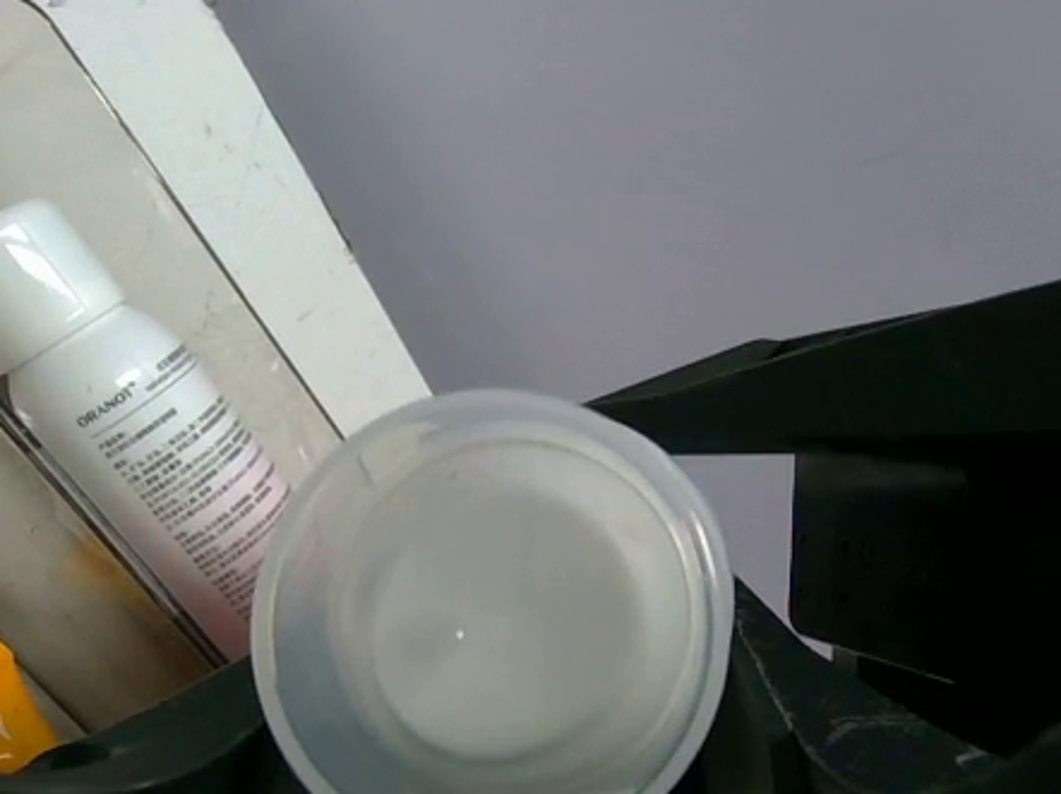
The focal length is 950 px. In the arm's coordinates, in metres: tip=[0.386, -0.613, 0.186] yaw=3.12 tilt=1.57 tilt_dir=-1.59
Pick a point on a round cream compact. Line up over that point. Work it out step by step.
Round cream compact: pixel (486, 620)
Where the gripper would land: (557, 587)
Error right in the image ≈ -0.042 m
Error up in the image ≈ -0.034 m
Image right, in the arm's axes = (cos(yaw), sin(yaw)) = (cos(3.12), sin(3.12)) = (-1.000, 0.022)
Image up, in the arm's axes = (-sin(yaw), cos(yaw)) = (-0.022, -1.000)
Move = error right · image right + error up · image up = -0.042 · (-1.000, 0.022) + (-0.034) · (-0.022, -1.000) = (0.043, 0.033) m
Goal = tip + move = (0.386, -0.613) + (0.043, 0.033) = (0.429, -0.580) m
Distance to move = √(0.043² + 0.033²) = 0.054 m
Lined up before moving (within 0.02 m)? 0.054 ≥ 0.02, so no
